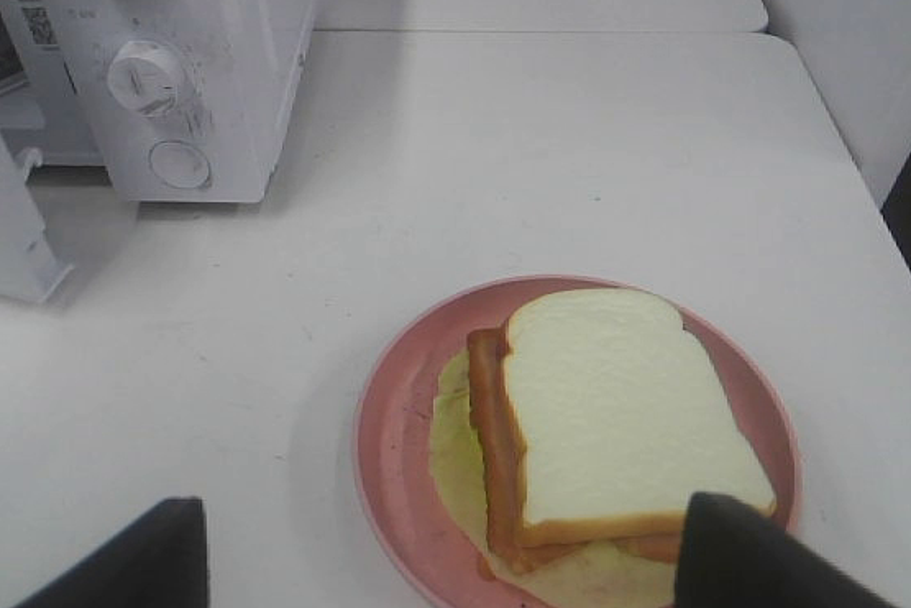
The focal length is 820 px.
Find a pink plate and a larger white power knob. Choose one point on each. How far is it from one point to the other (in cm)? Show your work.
Pink plate: pixel (419, 536), depth ≈ 37.5 cm
Larger white power knob: pixel (150, 81), depth ≈ 43.8 cm
Gap across the image ≈ 26.9 cm
Depth gap = 43.8 - 37.5 = 6.3 cm
Total distance = √(gap across the image² + depth gap²) = √(26.9² + 6.3²) = 27.6 cm
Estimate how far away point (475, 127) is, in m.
0.605
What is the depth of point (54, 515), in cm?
39.2
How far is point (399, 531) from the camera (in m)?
0.374
